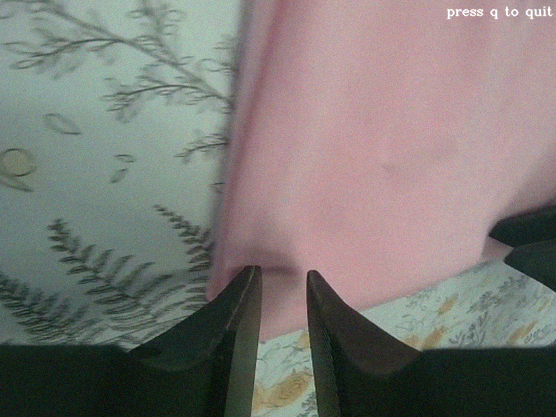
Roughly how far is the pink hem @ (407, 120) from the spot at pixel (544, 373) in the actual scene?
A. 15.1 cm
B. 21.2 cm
A
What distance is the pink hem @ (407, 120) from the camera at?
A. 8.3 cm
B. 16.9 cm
B
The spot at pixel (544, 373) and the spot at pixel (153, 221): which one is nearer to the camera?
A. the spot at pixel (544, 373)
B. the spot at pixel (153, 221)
A
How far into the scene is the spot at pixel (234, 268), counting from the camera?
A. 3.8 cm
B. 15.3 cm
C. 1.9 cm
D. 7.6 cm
B
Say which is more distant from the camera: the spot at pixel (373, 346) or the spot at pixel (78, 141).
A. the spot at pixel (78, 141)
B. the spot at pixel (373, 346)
A
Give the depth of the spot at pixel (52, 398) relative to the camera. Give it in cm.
3.0 cm
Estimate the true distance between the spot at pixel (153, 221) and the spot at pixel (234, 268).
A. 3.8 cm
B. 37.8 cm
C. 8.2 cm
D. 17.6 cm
A
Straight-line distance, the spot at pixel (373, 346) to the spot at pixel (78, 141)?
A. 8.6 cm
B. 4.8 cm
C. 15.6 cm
A
